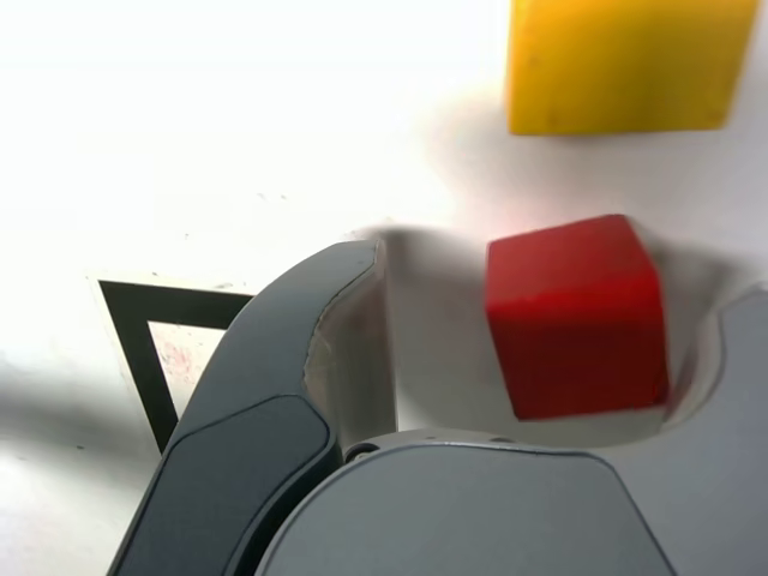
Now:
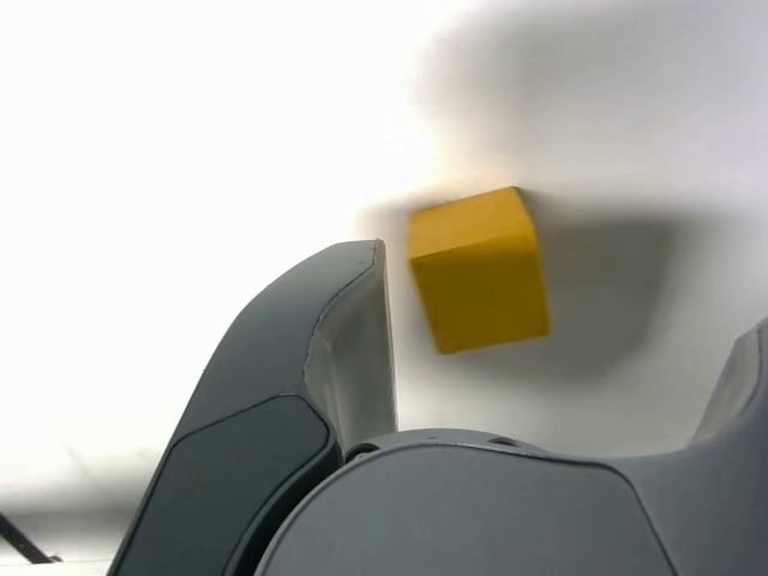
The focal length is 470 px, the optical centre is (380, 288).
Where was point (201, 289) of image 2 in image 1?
[159, 19]
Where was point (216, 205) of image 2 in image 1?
out of view
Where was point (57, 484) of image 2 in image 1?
out of view
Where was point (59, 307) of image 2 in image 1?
out of view
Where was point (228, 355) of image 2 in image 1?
on the gripper
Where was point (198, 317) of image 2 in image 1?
[148, 70]
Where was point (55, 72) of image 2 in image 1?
out of view
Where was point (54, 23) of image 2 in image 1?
out of view
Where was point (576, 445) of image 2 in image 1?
hidden
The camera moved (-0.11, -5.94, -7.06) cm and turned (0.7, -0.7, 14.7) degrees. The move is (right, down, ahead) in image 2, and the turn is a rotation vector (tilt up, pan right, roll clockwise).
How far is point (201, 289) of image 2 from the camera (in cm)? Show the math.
Match in image 1: (159, 19)
Lens distortion: small
With the camera's turn undone = (159, 19) rotated by (-0.7, 0.7, -14.7) degrees = (108, 91)
Shift in y = 91 − 289 = -198 px
Pixels from centre = 91 − 288 = -197 px
Depth = (focal length × move down − pixels from centre × move ahead) / shift = (470 × (-5.94) − (-197) × (-7.06)) / (-198) = (-2791.8 − 1390.82) / (-198) = -4182.62 / (-198) = 21.1 cm
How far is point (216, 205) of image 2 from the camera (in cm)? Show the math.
Match in image 1: out of view, so can't triangulate
Depth ≈ 18.7 cm
